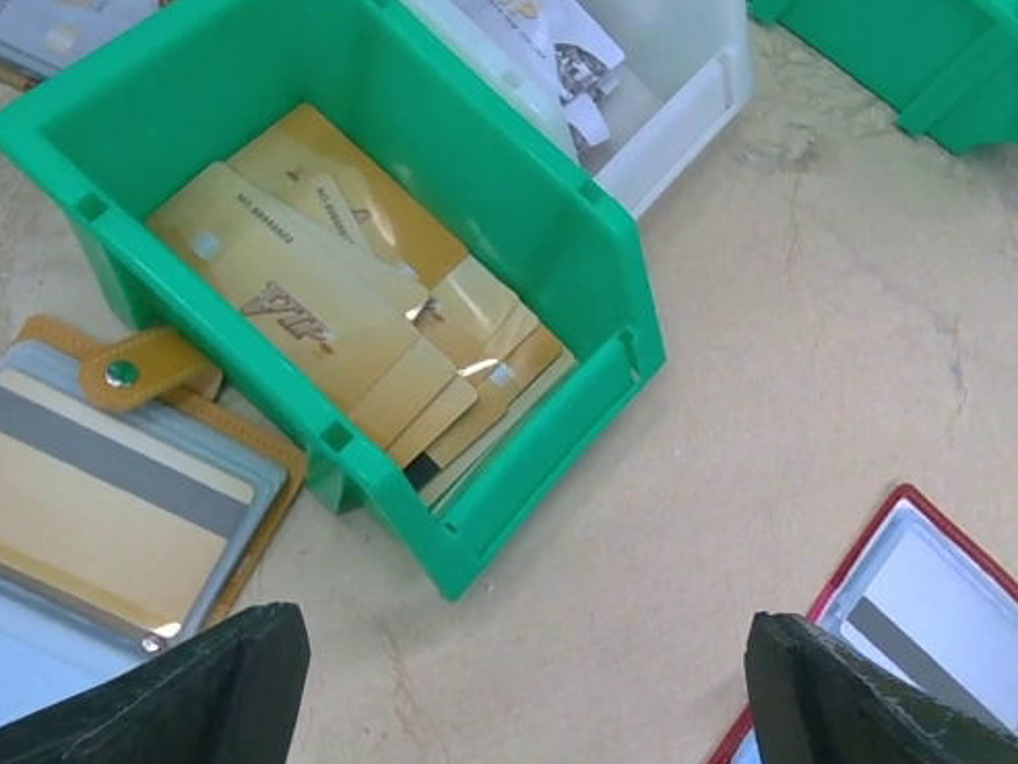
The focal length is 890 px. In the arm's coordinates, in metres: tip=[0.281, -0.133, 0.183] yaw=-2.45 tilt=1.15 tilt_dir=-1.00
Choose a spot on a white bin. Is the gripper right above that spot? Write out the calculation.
White bin: at (670, 124)
Spot straight below the gripper: (413, 690)
Offset right in the picture ≈ 0.080 m
Offset up in the picture ≈ 0.208 m
Picture right, in the arm's axes = (cos(yaw), sin(yaw)) = (cos(-2.45), sin(-2.45)) = (-0.770, -0.638)
Picture up, in the arm's axes = (-sin(yaw), cos(yaw)) = (0.638, -0.770)
Move = offset right · picture right + offset up · picture up = 0.080 · (-0.770, -0.638) + 0.208 · (0.638, -0.770) = (0.071, -0.211) m
Goal = tip + move = (0.281, -0.133) + (0.071, -0.211) = (0.352, -0.344) m
Length of the move = √(0.071² + (-0.211)²) = 0.223 m
Lined up (within 0.02 m)? 0.223 ≥ 0.02, so no
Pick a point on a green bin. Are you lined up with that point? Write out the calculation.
Green bin: at (257, 46)
Spot straight below the gripper: (413, 690)
Offset right in the picture ≈ -0.068 m
Offset up in the picture ≈ 0.197 m
Picture right, in the arm's axes = (cos(yaw), sin(yaw)) = (cos(-2.45), sin(-2.45)) = (-0.770, -0.638)
Picture up, in the arm's axes = (-sin(yaw), cos(yaw)) = (0.638, -0.770)
Move = offset right · picture right + offset up · picture up = -0.068 · (-0.770, -0.638) + 0.197 · (0.638, -0.770) = (0.178, -0.108) m
Goal = tip + move = (0.281, -0.133) + (0.178, -0.108) = (0.459, -0.241) m
Length of the move = √(0.178² + (-0.108)²) = 0.208 m
Lined up (within 0.02 m)? 0.208 ≥ 0.02, so no
